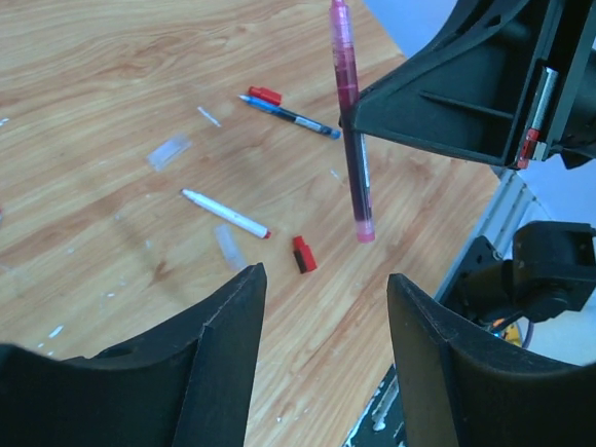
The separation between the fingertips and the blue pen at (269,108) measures 30.7 centimeters.
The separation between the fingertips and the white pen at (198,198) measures 21.6 centimeters.
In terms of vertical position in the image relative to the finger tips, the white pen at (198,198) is further up.
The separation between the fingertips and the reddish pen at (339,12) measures 10.8 centimeters.
